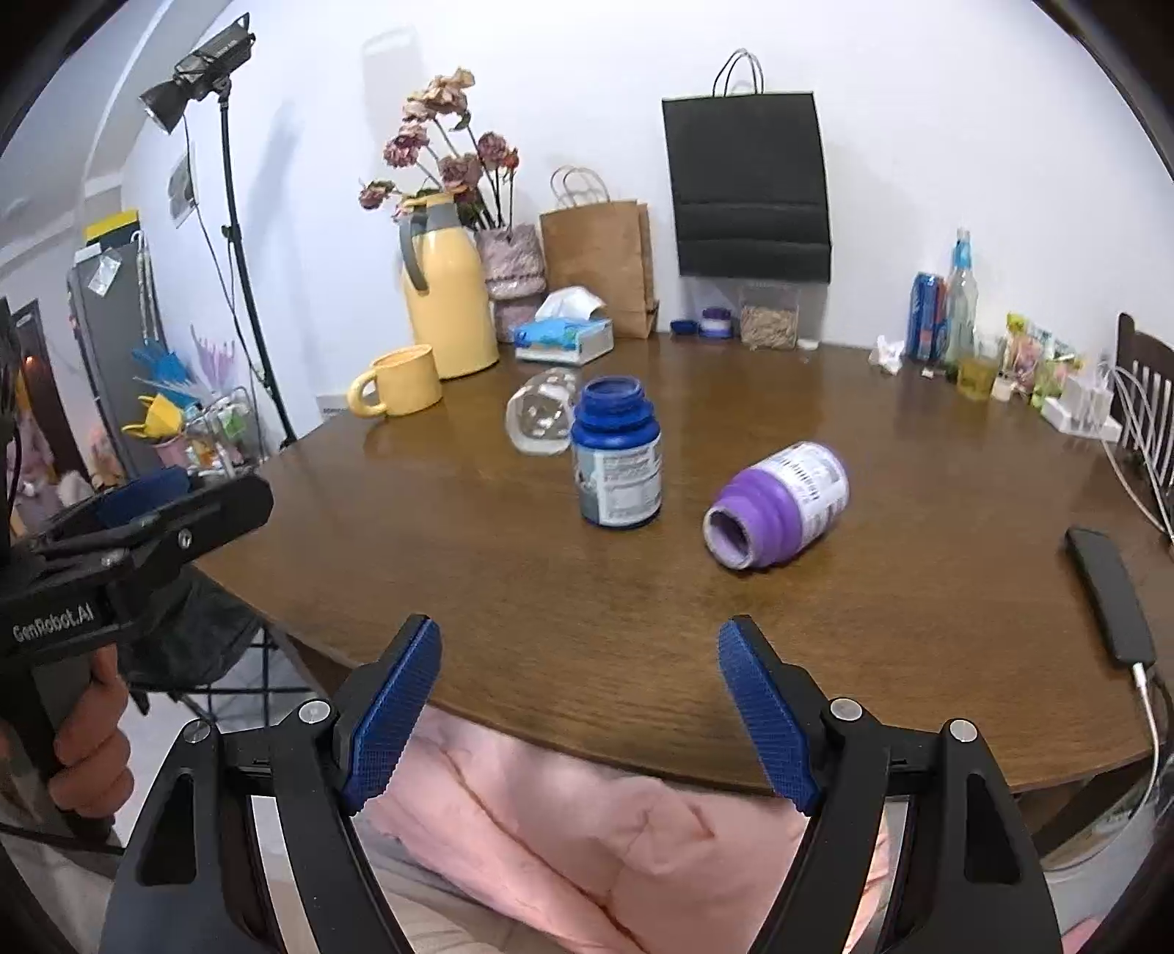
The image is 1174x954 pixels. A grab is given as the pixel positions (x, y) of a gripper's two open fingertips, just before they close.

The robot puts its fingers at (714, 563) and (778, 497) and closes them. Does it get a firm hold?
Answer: No

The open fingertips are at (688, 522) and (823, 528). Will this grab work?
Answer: No

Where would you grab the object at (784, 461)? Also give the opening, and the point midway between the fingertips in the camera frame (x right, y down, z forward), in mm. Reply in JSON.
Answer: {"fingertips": [[710, 495], [811, 562]], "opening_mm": 86, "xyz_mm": [107, 17, 259]}

